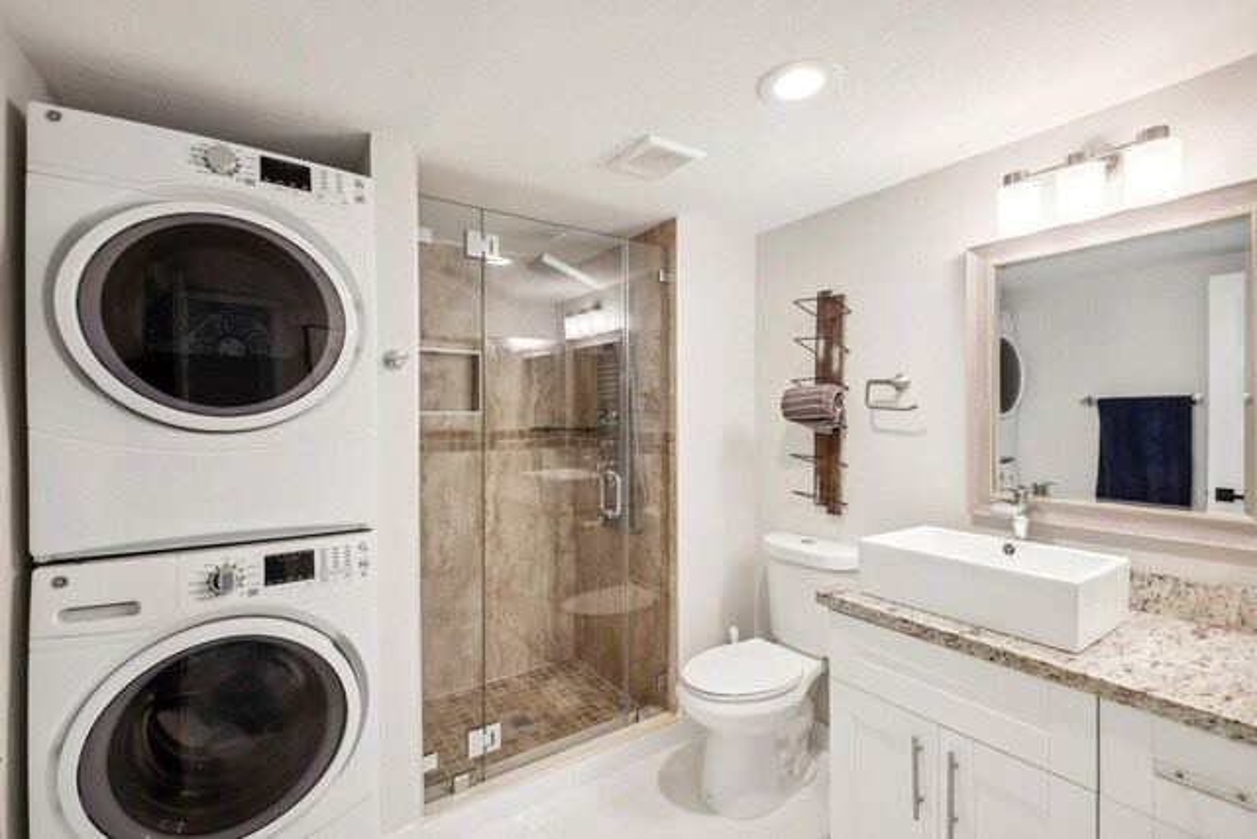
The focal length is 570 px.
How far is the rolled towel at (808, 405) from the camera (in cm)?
224.2
